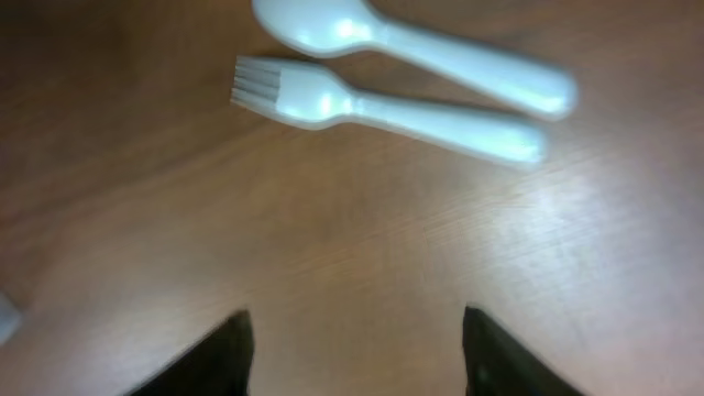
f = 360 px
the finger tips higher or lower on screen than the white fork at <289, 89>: lower
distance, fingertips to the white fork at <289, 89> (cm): 11.8
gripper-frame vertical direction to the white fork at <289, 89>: up
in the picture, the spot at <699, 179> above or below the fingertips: above
